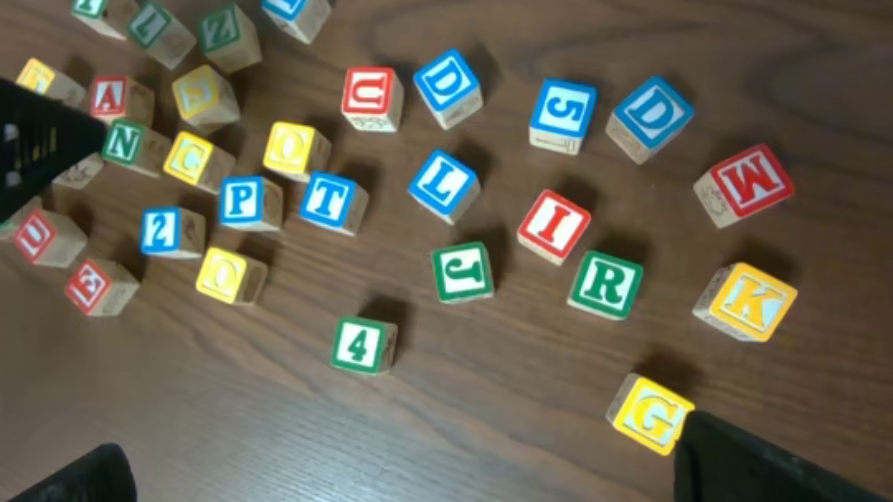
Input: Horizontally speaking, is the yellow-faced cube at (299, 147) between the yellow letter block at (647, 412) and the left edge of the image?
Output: yes
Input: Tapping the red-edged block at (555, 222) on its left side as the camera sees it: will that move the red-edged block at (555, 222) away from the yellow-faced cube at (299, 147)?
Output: yes
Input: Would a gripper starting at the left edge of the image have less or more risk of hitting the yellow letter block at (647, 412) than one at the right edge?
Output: less
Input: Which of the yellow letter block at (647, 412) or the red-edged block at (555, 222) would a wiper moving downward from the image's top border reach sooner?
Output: the red-edged block
